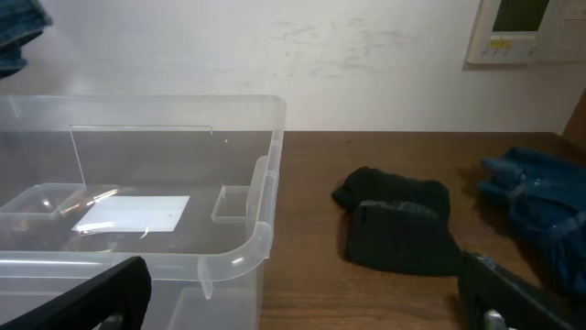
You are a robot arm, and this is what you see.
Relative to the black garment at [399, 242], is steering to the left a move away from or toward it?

Away from

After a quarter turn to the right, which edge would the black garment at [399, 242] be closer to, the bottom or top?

Bottom

